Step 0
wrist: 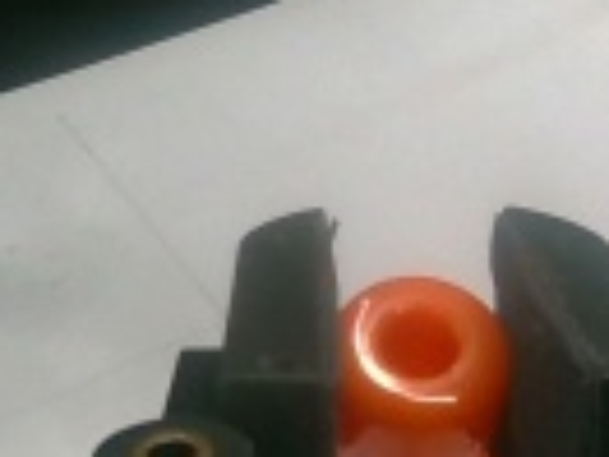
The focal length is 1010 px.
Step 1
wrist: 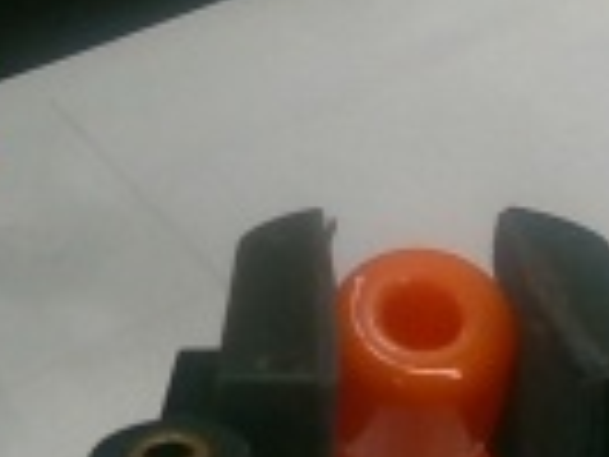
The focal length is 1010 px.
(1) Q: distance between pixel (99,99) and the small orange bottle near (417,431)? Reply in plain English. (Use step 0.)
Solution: roughly 411 mm
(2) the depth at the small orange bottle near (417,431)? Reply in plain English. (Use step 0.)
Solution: I'd estimate 91 mm.
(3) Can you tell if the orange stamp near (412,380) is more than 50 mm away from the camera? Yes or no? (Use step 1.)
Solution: yes
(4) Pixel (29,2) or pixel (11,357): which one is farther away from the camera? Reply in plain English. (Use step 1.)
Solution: The more distant is pixel (29,2).
